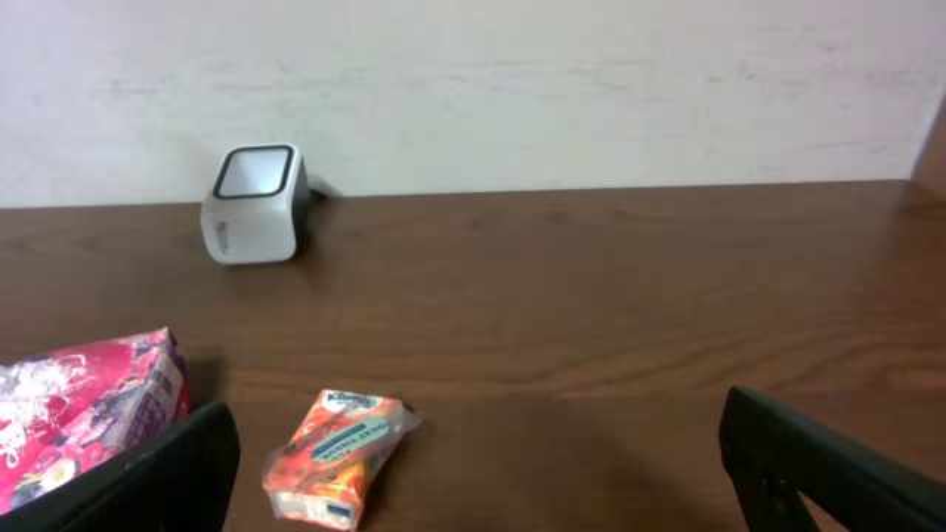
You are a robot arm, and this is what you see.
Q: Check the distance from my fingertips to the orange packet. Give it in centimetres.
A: around 17.0 cm
